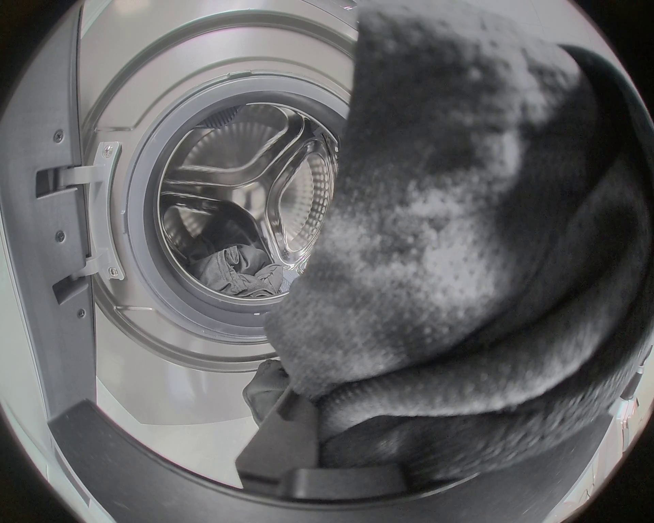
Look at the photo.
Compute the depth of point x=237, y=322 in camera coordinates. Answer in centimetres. 22.2 cm
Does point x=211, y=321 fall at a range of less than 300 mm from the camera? yep
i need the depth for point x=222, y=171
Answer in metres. 0.340 m
